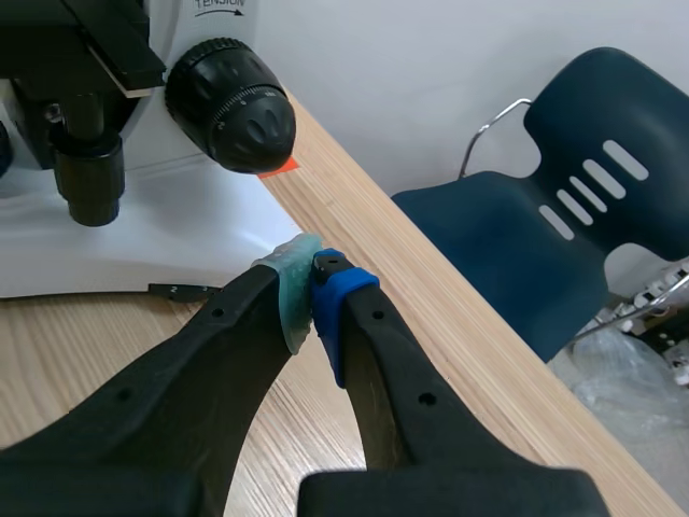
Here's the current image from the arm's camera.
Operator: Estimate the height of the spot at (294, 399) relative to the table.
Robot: about 0.0in
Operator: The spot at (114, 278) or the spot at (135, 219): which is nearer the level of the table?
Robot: the spot at (114, 278)
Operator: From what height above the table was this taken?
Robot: about 10.4in
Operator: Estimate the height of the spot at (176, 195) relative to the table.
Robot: about 2.5in
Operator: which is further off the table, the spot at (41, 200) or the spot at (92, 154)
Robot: the spot at (92, 154)
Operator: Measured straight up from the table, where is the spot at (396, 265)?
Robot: about 0.0in
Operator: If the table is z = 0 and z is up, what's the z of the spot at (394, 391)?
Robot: about 8.0in
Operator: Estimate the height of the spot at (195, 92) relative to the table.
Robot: about 5.4in
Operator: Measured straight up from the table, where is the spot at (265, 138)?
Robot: about 5.3in
